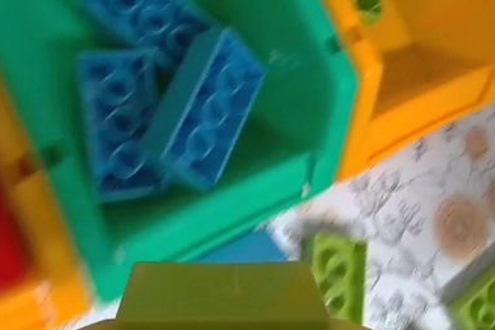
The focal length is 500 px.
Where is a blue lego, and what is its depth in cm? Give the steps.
Pixel: (191, 136)
Opposite edges: (172, 173), (241, 39)
Span in pixels = sqrt((241 - 172)**2 + (173 - 39)**2) = 151 px
Real span ~ 6.8 cm
Depth = focal length * real span / span in pixels = 500 * 6.8 / 151 = 22.5 cm
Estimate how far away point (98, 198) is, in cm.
20.5
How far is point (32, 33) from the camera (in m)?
0.230
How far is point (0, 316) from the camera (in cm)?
17.6
